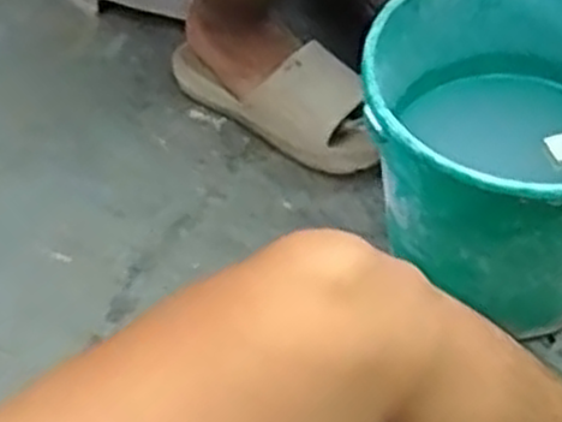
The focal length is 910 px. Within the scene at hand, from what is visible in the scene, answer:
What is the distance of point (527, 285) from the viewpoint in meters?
0.760

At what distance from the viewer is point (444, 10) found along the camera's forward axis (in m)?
0.832

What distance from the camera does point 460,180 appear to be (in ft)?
2.212

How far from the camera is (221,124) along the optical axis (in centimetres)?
105.3

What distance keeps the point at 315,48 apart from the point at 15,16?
1.356 feet

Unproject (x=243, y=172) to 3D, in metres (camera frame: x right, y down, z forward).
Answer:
(-0.039, -0.041, 1.020)

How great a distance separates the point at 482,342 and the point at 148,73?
2.296 feet

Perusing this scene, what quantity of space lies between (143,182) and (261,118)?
14.2 centimetres

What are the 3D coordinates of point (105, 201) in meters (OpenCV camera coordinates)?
(-0.178, -0.008, 0.988)

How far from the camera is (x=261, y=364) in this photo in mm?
421

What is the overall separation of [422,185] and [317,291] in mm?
307

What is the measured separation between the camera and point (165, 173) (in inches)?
40.10

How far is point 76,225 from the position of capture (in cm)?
96.8

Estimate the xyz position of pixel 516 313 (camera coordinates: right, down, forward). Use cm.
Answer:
(21.4, 9.3, 80.2)

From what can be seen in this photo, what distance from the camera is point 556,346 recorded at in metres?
0.848

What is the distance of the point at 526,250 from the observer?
2.339 ft

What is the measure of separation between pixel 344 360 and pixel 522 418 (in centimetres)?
18.1
